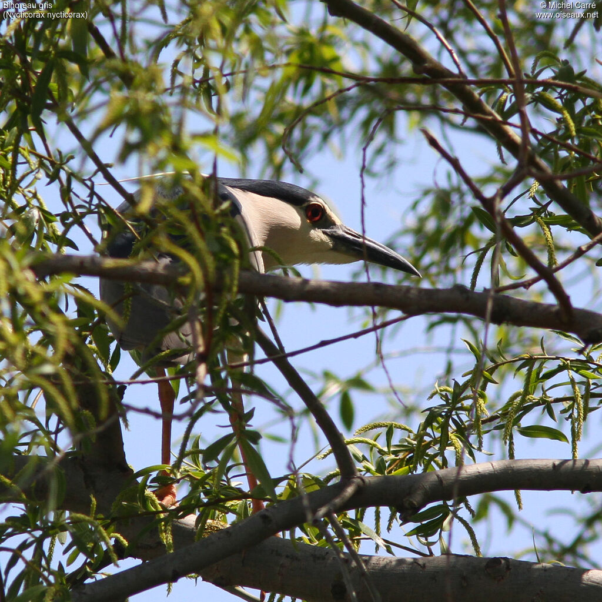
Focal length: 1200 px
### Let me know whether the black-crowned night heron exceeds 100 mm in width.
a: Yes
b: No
a

